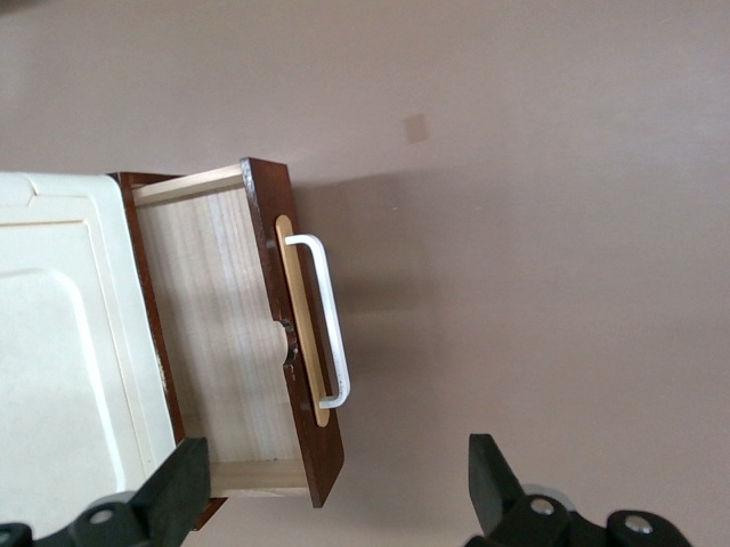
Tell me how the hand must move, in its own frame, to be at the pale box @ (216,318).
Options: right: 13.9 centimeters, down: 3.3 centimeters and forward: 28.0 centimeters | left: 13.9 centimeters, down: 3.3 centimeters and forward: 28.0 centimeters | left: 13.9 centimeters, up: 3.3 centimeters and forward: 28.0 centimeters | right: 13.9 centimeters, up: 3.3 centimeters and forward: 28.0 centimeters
left: 13.9 centimeters, down: 3.3 centimeters and forward: 28.0 centimeters
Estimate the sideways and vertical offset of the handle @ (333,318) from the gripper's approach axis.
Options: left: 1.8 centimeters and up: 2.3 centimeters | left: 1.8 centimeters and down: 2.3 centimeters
left: 1.8 centimeters and down: 2.3 centimeters
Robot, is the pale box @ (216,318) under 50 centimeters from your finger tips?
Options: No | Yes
Yes
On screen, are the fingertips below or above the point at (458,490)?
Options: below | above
above
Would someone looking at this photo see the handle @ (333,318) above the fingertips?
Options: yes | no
yes
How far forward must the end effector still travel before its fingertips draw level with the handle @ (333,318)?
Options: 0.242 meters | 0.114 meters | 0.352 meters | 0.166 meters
0.242 meters
